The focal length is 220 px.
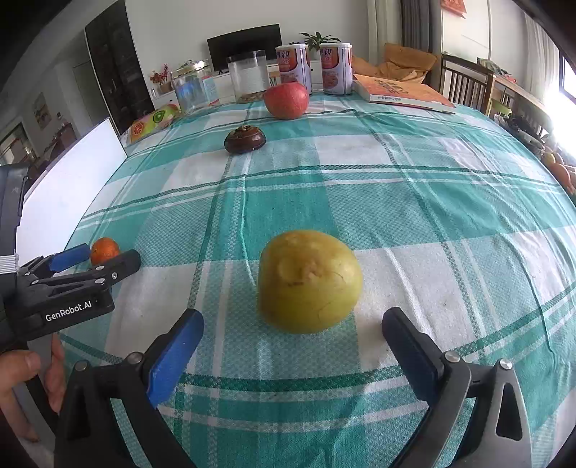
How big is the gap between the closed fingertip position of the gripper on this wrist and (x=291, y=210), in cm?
7.6

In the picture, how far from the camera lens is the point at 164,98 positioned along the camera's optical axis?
6.641 ft

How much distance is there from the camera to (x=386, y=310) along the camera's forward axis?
0.113 metres

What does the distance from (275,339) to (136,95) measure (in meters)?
3.468

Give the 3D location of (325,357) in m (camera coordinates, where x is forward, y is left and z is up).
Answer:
(0.101, -0.017, -0.055)

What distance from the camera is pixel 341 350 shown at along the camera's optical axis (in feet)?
0.337

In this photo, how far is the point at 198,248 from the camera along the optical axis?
0.155m

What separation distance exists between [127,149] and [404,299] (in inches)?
22.19

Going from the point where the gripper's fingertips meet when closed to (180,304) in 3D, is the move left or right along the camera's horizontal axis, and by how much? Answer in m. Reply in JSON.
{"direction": "left", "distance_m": 0.073}

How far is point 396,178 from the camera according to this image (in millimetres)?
182

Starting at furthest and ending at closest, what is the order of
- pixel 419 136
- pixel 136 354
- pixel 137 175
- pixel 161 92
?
pixel 161 92
pixel 137 175
pixel 419 136
pixel 136 354

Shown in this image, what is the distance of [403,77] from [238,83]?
1.520 meters

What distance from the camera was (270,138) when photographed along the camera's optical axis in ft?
0.839

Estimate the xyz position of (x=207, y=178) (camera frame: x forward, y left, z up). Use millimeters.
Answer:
(215, 89, 73)

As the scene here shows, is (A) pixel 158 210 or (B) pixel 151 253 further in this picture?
(A) pixel 158 210

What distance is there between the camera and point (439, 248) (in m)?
0.133

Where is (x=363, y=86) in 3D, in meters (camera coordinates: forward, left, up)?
(0.337, -0.142, 0.318)

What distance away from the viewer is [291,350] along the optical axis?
10.5 centimetres

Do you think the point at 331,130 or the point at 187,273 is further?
the point at 331,130

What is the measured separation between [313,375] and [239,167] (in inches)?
7.89

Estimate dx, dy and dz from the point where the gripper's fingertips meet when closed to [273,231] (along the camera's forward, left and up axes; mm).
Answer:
(29, 14, 48)

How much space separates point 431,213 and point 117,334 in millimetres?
261

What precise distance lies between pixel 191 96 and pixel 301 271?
48.3 centimetres

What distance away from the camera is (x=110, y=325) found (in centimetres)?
12.0

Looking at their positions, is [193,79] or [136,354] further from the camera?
[193,79]

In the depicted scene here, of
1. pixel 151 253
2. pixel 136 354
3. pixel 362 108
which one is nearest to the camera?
pixel 136 354

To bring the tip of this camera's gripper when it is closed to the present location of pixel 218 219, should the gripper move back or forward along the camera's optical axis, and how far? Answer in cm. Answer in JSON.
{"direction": "forward", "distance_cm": 4.1}
